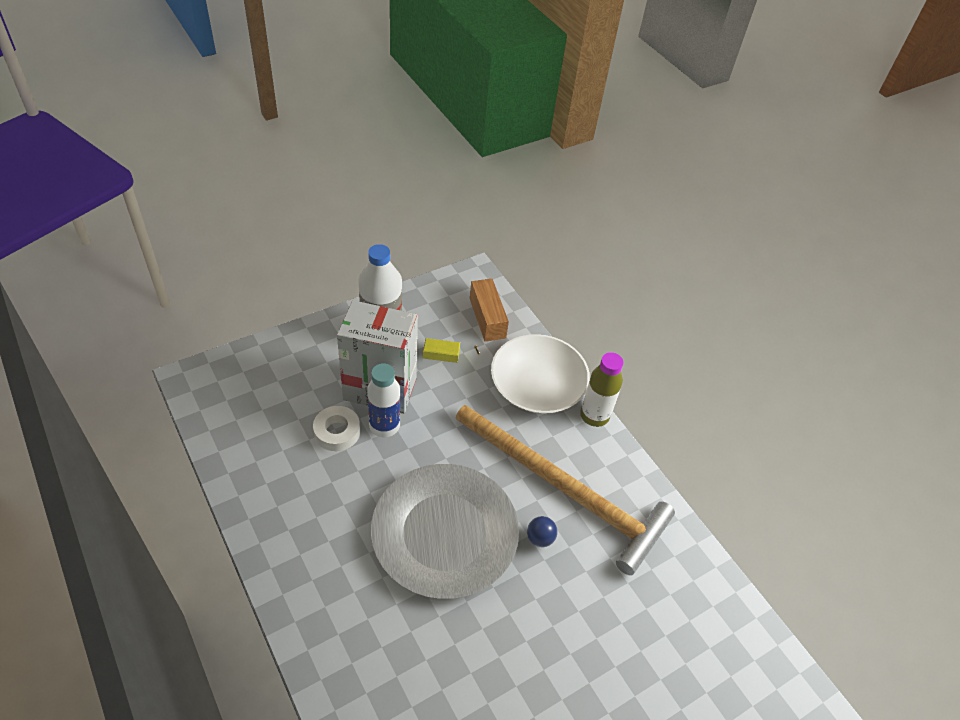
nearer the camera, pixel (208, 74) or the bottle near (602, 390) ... the bottle near (602, 390)
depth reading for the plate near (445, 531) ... 1053 mm
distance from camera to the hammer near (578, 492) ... 1082 mm
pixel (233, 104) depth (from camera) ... 2973 mm
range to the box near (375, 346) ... 1063 mm
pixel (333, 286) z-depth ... 2437 mm
